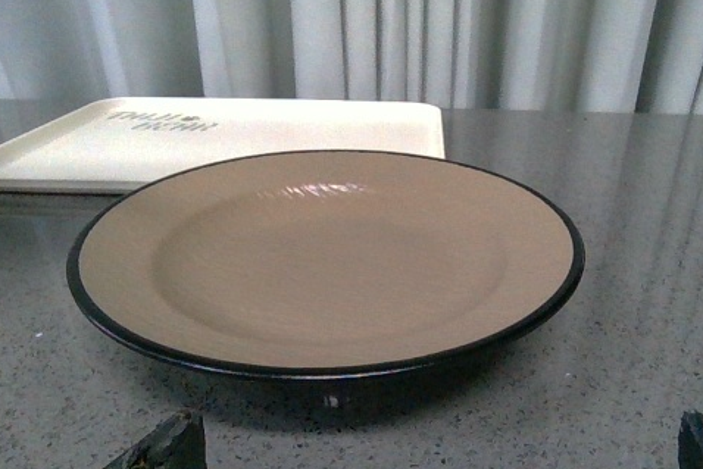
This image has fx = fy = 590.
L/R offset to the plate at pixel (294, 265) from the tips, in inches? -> Something like 2.1 in to the left.
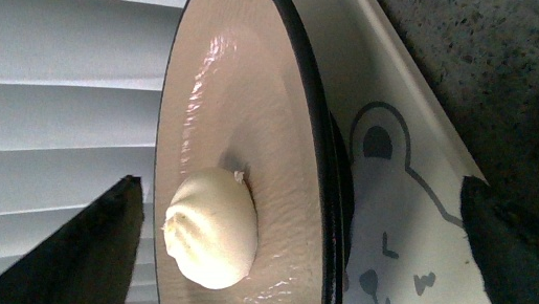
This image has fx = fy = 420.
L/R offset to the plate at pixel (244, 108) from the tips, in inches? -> Something like 0.6 in to the left.
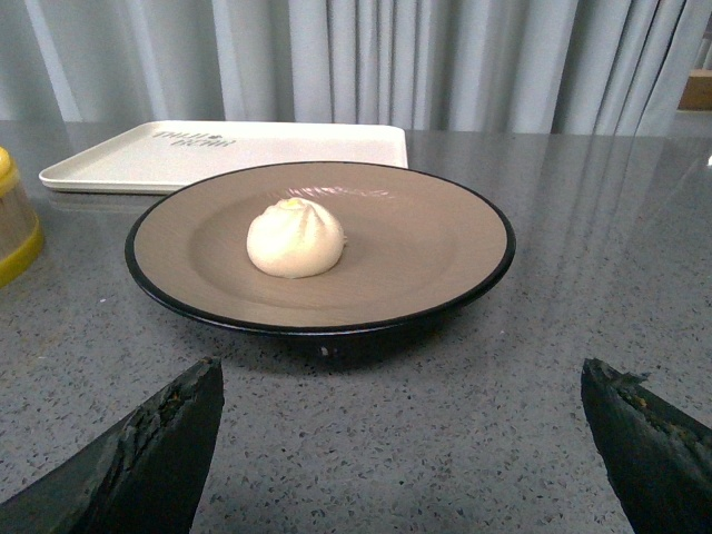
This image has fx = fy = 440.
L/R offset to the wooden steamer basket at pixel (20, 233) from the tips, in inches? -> Something like 9.7 in to the left.
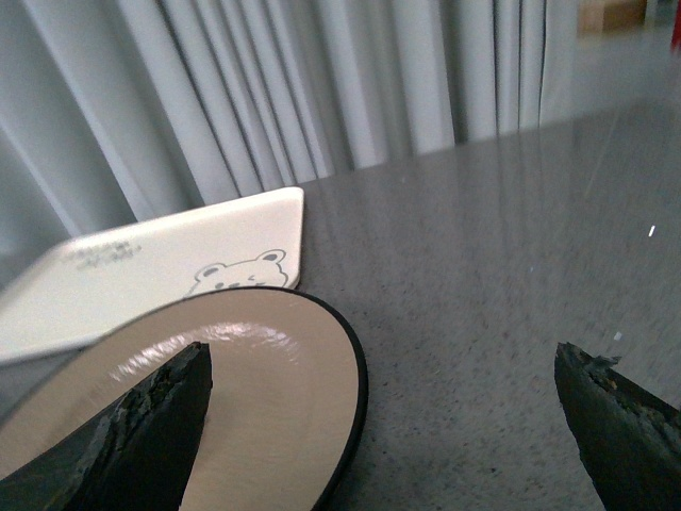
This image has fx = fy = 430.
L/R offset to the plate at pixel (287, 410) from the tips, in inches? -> Something like 1.6 in to the left.
